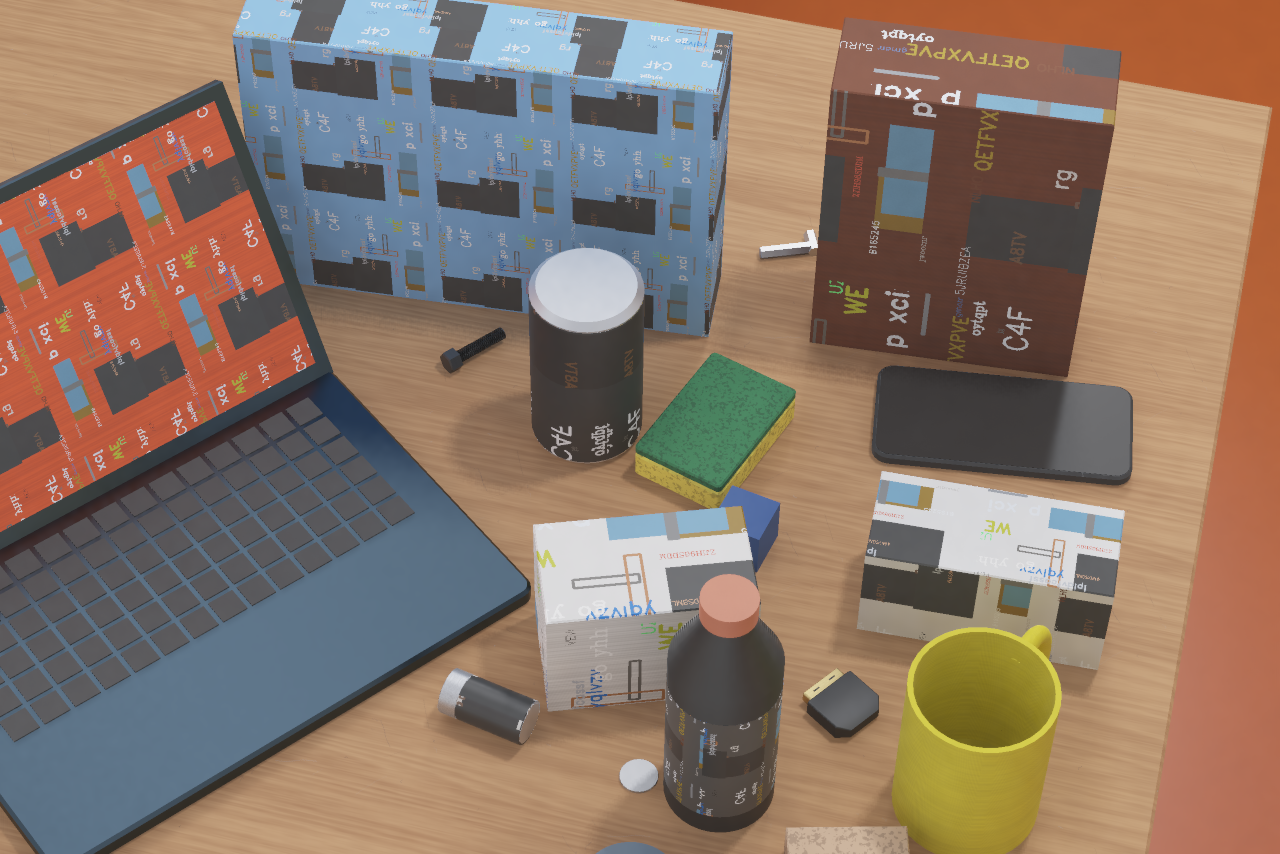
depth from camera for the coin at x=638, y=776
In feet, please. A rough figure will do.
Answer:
Roughly 5ft from the viewpoint.
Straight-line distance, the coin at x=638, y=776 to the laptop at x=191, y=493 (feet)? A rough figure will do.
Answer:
Best guess: 1ft.
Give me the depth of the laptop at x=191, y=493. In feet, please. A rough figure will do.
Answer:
5ft or so.
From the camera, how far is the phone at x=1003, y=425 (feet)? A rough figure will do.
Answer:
About 6ft from the camera.
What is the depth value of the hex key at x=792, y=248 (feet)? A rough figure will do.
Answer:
Around 6ft.
